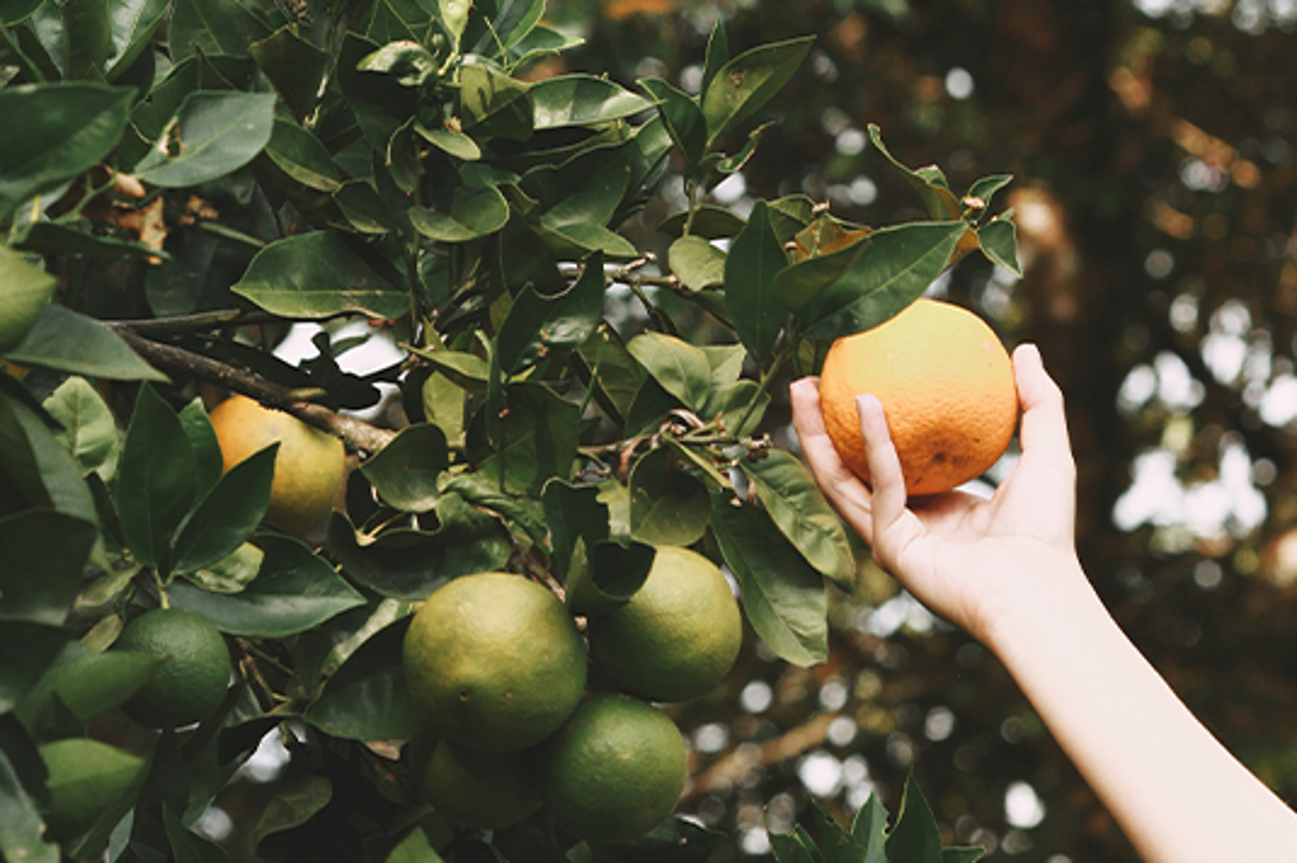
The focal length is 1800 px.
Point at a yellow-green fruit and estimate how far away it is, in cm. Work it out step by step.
Location: (495, 663)
Endpoints: (418, 612), (570, 713)
Size in the image = sqrt((570 - 418)^2 + (713 - 612)^2) = 182 px
Actual size: about 6.8 cm
Distance from the camera = focal length * actual size / size in the image = 1800 * 6.8 / 182 = 67.3 cm
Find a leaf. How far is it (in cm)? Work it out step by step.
Location: (275, 595)
Endpoints: (173, 604), (347, 585)
Size in the image = sqrt((347 - 173)^2 + (604 - 585)^2) = 175 px
Actual size: about 6.6 cm
Distance from the camera = focal length * actual size / size in the image = 1800 * 6.6 / 175 = 67.9 cm
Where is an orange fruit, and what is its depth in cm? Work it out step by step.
Location: (924, 393)
Endpoints: (825, 367), (1016, 420)
Size in the image = sqrt((1016 - 825)^2 + (420 - 367)^2) = 198 px
Actual size: about 8.9 cm
Distance from the camera = focal length * actual size / size in the image = 1800 * 8.9 / 198 = 80.9 cm
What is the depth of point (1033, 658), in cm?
82.4
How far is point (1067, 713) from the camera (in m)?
0.802
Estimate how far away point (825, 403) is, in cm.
83.1
